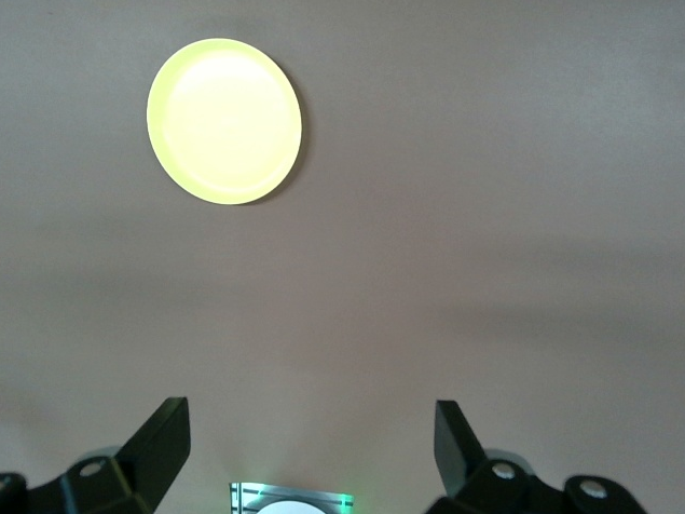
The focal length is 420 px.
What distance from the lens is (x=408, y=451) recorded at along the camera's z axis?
0.608m

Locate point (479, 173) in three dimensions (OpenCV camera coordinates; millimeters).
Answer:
(162, -99, 492)

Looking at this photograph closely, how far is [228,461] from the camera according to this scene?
2.106 feet

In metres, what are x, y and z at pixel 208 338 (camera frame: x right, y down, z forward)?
(-0.188, 0.114, 0.585)

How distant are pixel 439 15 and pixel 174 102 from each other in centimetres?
31.8

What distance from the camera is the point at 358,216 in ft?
1.703

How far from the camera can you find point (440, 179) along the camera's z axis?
1.635 feet

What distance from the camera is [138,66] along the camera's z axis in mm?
493

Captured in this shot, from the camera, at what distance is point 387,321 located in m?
0.554

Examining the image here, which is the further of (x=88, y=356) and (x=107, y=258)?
(x=88, y=356)

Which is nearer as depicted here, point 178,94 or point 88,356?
point 178,94

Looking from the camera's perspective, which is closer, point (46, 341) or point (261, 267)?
point (261, 267)

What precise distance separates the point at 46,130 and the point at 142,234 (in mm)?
172

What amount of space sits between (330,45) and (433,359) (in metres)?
0.411

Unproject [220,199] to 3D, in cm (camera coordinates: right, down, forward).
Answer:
(-15.2, -7.2, 52.0)

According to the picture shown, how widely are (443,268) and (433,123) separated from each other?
176 mm

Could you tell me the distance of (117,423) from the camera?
641 millimetres

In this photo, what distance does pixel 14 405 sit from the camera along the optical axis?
648 mm

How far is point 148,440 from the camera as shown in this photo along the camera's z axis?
0.120 m

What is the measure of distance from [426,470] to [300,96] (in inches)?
21.57

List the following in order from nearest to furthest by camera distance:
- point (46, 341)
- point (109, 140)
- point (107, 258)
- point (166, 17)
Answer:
point (166, 17)
point (109, 140)
point (107, 258)
point (46, 341)

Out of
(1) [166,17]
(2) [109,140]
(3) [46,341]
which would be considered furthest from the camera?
(3) [46,341]

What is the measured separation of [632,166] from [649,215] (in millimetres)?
64
